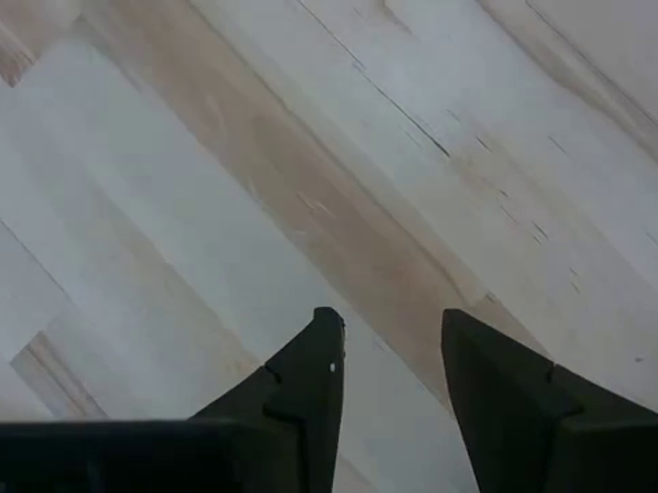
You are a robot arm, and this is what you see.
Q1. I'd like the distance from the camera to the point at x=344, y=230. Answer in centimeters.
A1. About 17.2 centimeters

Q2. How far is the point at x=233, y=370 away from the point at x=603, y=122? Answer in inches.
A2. About 6.7 inches

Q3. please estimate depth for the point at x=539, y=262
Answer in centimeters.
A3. About 16.0 centimeters

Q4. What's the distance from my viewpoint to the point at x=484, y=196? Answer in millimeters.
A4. About 162 millimeters

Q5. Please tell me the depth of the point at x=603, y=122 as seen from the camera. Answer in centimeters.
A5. About 15.4 centimeters

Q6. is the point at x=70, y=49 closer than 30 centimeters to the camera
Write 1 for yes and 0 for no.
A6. 1

